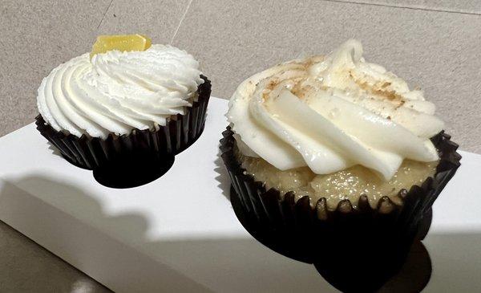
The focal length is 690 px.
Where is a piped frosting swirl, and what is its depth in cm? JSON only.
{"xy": [333, 115], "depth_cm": 20.9}
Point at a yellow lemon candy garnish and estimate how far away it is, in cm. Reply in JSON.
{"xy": [120, 43], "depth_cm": 27.3}
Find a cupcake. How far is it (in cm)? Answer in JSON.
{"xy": [334, 159], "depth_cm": 20.6}
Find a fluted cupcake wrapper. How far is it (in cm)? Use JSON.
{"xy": [338, 223], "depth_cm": 20.9}
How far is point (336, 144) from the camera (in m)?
0.206
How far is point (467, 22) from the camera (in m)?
0.346
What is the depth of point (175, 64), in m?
0.263
